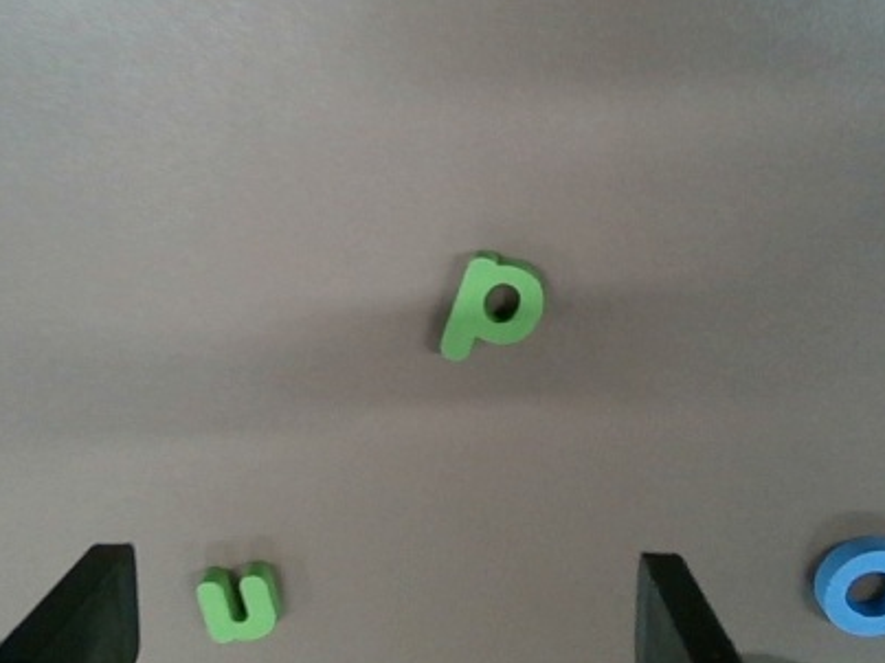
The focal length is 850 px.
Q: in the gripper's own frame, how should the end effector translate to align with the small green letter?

left by 5.8 cm, down by 5.8 cm

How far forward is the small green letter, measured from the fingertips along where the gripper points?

11.3 cm

